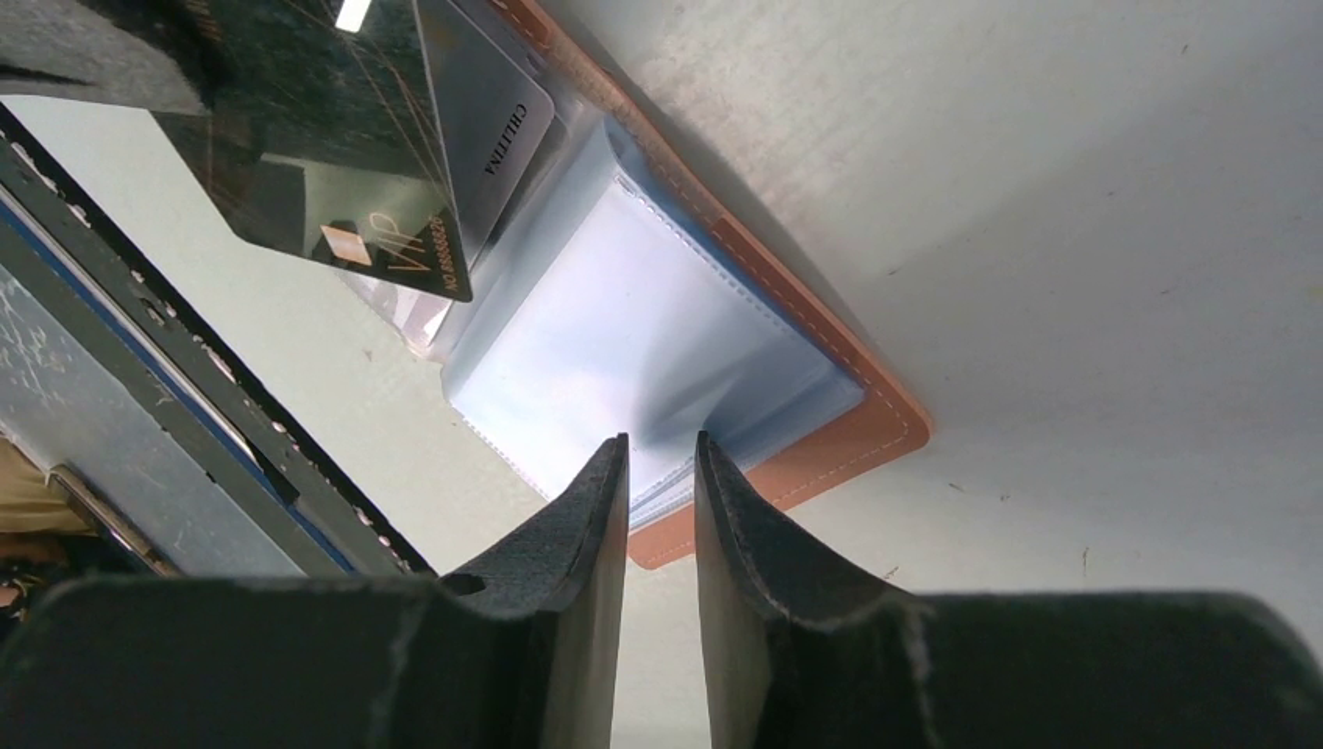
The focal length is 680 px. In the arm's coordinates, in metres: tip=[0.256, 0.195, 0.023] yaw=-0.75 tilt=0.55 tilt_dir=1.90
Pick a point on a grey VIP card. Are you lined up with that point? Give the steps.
Grey VIP card: at (493, 105)
Spot straight below the gripper: (668, 440)
Gap right in the image ≈ -0.039 m
Gap up in the image ≈ 0.068 m
Image right, in the arm's axes = (cos(yaw), sin(yaw)) = (cos(-0.75), sin(-0.75)) = (0.732, -0.682)
Image up, in the arm's axes = (-sin(yaw), cos(yaw)) = (0.682, 0.732)
Move = gap right * image right + gap up * image up = -0.039 * (0.732, -0.682) + 0.068 * (0.682, 0.732) = (0.018, 0.076) m
New position = tip + move = (0.256, 0.195) + (0.018, 0.076) = (0.274, 0.271) m
Distance to move = sqrt(0.018^2 + 0.076^2) = 0.078 m
Lined up (within 0.02 m)? 0.078 >= 0.02, so no
